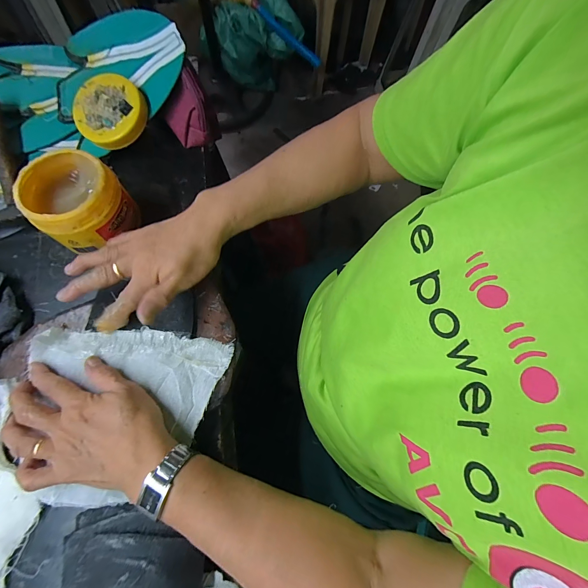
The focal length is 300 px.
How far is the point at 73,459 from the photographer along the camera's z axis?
0.261 metres

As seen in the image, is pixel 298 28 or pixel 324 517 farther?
pixel 298 28

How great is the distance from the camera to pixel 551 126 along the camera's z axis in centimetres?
14.3

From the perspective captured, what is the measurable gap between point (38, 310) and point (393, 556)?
17.13 inches

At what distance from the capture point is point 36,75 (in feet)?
1.457

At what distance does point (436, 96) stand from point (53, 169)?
15.05 inches

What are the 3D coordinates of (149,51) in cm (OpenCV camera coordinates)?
(-19.2, -32.4, 40.2)

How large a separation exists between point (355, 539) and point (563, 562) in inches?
5.68

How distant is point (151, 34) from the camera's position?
400 mm

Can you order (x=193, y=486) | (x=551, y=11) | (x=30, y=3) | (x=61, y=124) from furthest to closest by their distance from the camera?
1. (x=30, y=3)
2. (x=61, y=124)
3. (x=193, y=486)
4. (x=551, y=11)

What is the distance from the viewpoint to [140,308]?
27.8 centimetres

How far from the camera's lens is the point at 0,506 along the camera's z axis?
0.282 m

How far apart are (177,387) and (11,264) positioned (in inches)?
10.68

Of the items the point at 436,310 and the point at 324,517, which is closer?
the point at 436,310

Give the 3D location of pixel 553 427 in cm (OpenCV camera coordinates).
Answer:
(13.0, 6.7, 15.1)

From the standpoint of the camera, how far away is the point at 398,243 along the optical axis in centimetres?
22.8

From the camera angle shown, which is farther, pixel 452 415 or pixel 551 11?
pixel 452 415

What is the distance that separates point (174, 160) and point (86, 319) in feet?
0.816

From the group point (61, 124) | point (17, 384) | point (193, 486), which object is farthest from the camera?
point (61, 124)

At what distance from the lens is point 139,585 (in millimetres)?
247

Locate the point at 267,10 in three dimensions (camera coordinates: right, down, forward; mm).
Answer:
(-102, -1102, 1172)

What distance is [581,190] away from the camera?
0.134 m

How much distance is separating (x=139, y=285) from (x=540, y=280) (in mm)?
321
